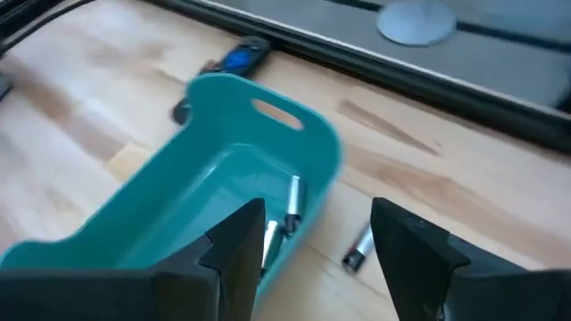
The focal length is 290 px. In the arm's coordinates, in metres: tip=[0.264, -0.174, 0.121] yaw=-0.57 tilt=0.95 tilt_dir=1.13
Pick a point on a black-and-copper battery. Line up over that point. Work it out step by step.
Black-and-copper battery: pixel (363, 244)
Spot straight below the gripper: (334, 279)
Offset right in the picture ≈ 0.024 m
Offset up in the picture ≈ 0.024 m
Picture right, in the arm's axes = (cos(yaw), sin(yaw)) = (cos(-0.57), sin(-0.57)) = (0.842, -0.540)
Picture up, in the arm's axes = (-sin(yaw), cos(yaw)) = (0.540, 0.842)
Move = offset right × picture right + offset up × picture up = 0.024 × (0.842, -0.540) + 0.024 × (0.540, 0.842) = (0.033, 0.007) m
New position = tip + move = (0.264, -0.174) + (0.033, 0.007) = (0.297, -0.167) m
Length of the move = √(0.033² + 0.007²) = 0.034 m
Already lined up (within 0.02 m)? 0.034 ≥ 0.02, so no
